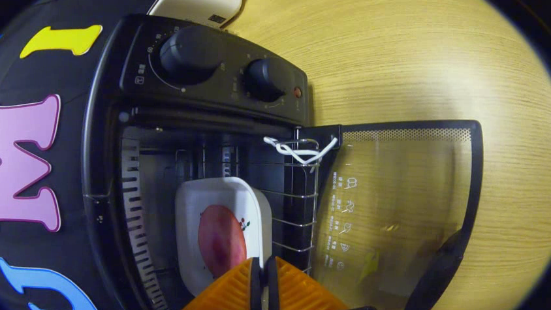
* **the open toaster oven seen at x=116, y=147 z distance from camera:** 81 millimetres.
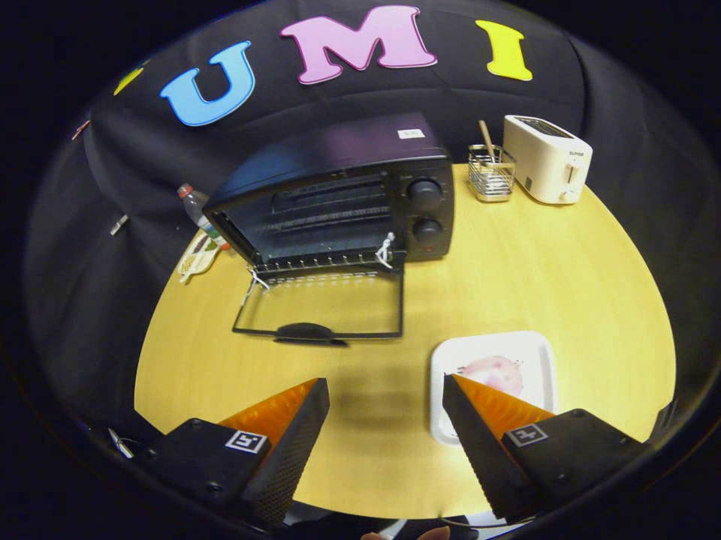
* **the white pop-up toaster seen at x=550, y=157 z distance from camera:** 300 millimetres.
